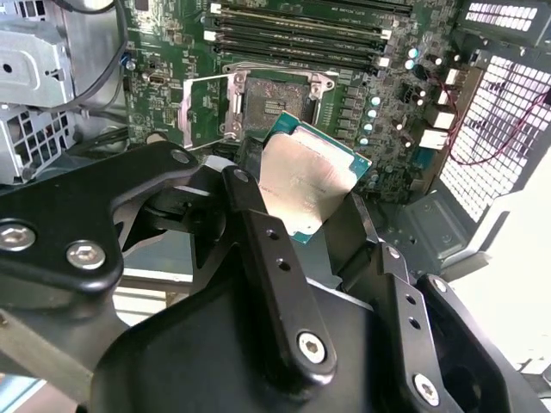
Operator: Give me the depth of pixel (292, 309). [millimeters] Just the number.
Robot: 68
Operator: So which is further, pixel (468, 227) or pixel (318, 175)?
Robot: pixel (468, 227)
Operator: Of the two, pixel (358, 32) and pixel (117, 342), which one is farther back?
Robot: pixel (358, 32)
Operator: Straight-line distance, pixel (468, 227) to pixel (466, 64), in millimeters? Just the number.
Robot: 143
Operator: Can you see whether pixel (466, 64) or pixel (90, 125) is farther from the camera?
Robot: pixel (90, 125)
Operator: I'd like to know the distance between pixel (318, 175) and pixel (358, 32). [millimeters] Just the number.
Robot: 205
